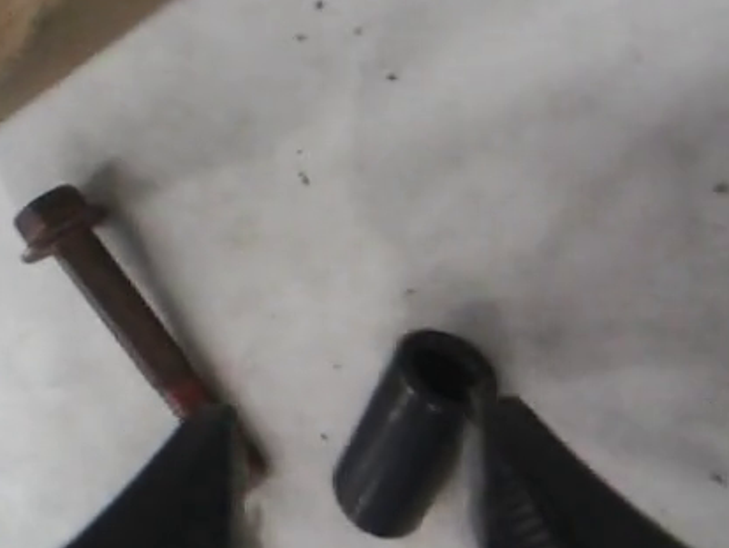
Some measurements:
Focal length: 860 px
Depth comparison of point (20,83) and point (412,386): the farther is point (20,83).
distance from point (94,305) to the sleeve @ (407,429) is roughly 8.2 centimetres
From the viewpoint of this photo, point (243,81) is 15.4 centimetres away.
The camera sees the sleeve @ (407,429) at a depth of 13.9 centimetres.
Relative to the camera, point (326,540) sits at a depth of 18.5 centimetres.
Point (94,305) lies at roughly 18.6 centimetres from the camera.
The 3D distance between point (412,386) and point (143,177) comes to 7.9 centimetres.
The image puts point (67,228) at a depth of 18.1 centimetres.
